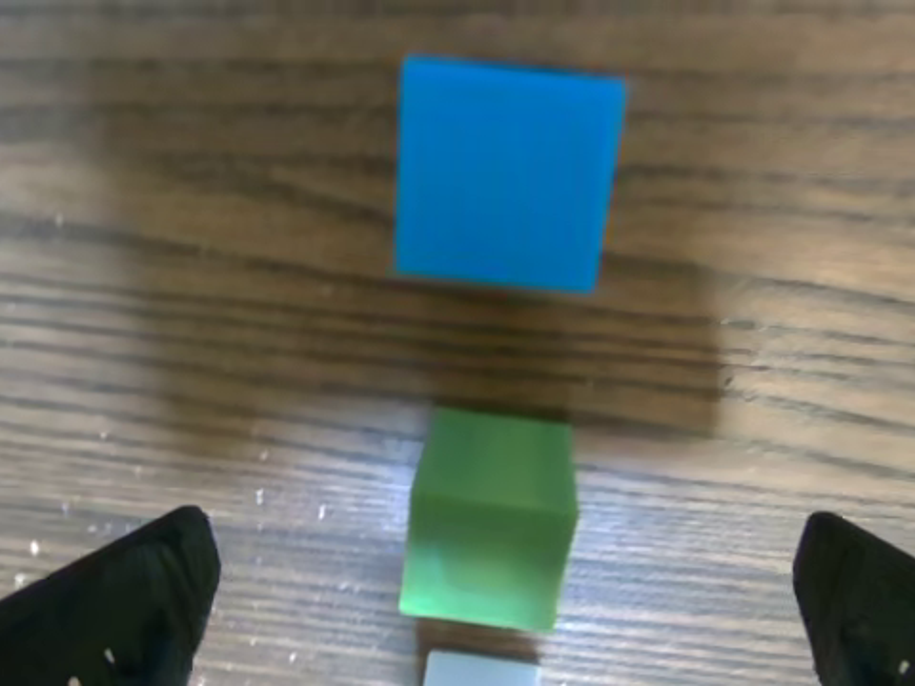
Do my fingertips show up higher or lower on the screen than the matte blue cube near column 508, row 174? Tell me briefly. The fingertips are lower in the photo.
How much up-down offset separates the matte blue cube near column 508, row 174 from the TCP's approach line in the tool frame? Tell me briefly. 5.6 centimetres up.
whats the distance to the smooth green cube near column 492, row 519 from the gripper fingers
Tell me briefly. Something like 0.6 centimetres.
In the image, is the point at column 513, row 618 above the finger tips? No.
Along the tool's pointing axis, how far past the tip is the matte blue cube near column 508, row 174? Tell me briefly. About 0.5 centimetres along the axis.
